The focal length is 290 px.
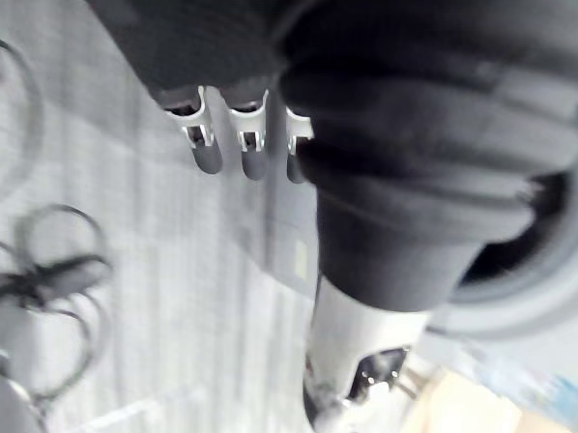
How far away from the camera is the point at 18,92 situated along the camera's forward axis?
45.0 cm

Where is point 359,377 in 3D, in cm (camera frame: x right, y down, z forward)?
(1.6, 3.8, 6.8)

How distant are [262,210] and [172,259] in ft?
0.813

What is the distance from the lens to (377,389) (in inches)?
2.71

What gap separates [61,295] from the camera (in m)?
0.527

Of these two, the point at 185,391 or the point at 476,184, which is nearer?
the point at 476,184

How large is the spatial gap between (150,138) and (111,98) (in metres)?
0.087

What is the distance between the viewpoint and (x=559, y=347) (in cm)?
34.2

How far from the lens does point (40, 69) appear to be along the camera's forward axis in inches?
18.11

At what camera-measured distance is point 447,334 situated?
0.442m

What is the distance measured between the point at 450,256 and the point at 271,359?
977 mm

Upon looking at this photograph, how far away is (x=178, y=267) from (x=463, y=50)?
2.265 ft

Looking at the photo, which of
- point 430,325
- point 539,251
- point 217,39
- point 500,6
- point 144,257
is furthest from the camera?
point 144,257

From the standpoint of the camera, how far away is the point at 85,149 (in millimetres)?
516

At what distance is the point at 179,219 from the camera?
25.24 inches

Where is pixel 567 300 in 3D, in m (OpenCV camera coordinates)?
(0.326, 0.098, 0.335)

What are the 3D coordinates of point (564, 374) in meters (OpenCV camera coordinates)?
(0.330, 0.189, 0.339)

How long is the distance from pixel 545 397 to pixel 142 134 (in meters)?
0.741

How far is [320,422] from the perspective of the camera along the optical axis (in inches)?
3.13

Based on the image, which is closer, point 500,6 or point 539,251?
point 500,6

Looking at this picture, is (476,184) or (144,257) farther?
(144,257)

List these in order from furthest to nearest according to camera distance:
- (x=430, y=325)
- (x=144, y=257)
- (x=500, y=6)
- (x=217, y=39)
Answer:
(x=144, y=257), (x=430, y=325), (x=217, y=39), (x=500, y=6)

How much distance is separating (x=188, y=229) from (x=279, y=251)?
0.238 m
